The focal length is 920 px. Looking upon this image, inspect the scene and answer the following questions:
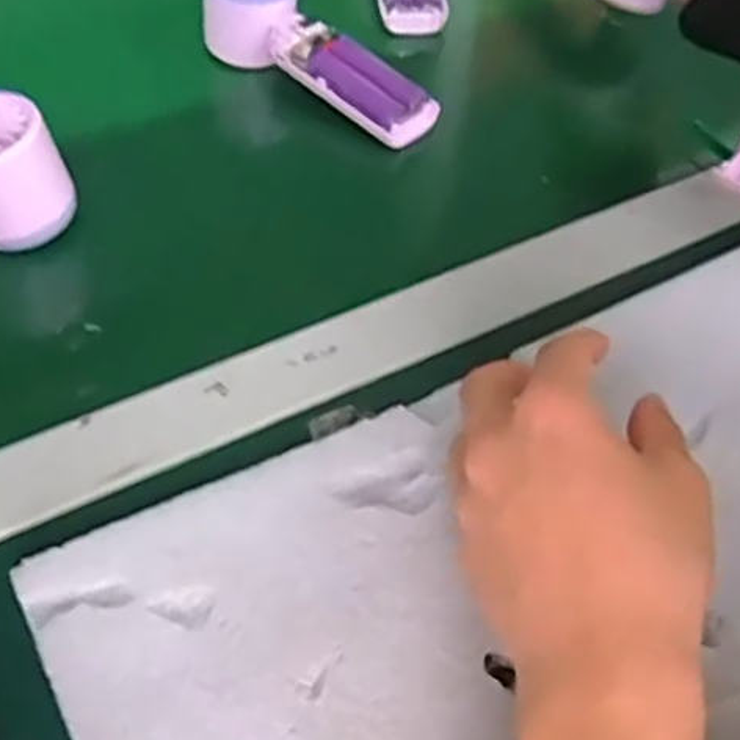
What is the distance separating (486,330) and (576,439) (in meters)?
0.166

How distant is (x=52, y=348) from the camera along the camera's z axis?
1.373ft

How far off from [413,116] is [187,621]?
1.056 feet

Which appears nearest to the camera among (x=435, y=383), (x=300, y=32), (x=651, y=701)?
(x=651, y=701)

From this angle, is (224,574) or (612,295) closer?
(224,574)

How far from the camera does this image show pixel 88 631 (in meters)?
0.311

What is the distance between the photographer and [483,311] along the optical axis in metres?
0.439

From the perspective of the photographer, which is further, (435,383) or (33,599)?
(435,383)

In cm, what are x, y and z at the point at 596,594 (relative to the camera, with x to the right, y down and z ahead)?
(6.2, 6.2, 24.9)

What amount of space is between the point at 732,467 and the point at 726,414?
0.026 meters

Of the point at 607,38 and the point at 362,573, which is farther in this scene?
the point at 607,38

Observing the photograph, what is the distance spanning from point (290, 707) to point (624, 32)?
0.520 metres

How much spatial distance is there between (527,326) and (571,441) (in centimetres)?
14.9

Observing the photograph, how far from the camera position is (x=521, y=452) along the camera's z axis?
280mm

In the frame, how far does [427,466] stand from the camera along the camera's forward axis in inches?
14.50

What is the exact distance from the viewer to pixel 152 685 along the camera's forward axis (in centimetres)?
30.0

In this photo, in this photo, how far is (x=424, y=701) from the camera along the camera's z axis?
0.999ft

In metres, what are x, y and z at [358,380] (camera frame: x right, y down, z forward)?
(-0.006, 0.005, 0.409)

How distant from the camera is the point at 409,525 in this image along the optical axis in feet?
1.155

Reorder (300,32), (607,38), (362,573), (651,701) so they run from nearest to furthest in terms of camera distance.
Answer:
(651,701)
(362,573)
(300,32)
(607,38)

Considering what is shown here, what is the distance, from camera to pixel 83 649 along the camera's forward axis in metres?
0.306

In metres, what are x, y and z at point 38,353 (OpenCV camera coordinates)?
(-0.153, -0.007, 0.418)

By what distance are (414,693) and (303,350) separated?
169 millimetres
